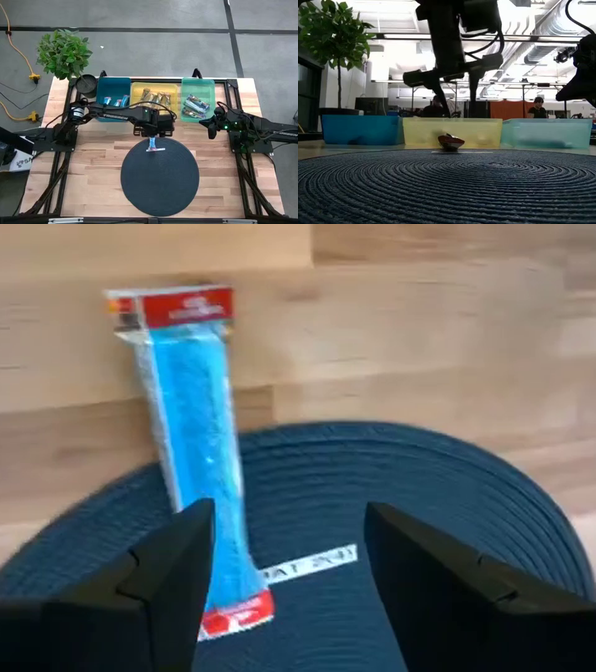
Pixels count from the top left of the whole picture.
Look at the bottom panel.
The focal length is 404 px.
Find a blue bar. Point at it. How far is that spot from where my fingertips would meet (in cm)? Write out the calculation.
Where the fingertips would meet: pixel (298, 522), depth ≈ 11.0 cm
Blue bar: pixel (194, 435), depth ≈ 14.2 cm
Ahead = object depth − fingertip depth = 14.2 − 11.0 = 3.2 cm
Right of the fingertips ≈ -3.4 cm
Down from the fingertips ≈ -2.4 cm
Distance = √(ahead² + right² + down²) = √(3.2² + (-3.4)² + (-2.4)²) = 5.2 cm
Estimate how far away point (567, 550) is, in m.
0.23
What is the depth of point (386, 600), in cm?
9.2
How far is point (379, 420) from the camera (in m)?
0.18
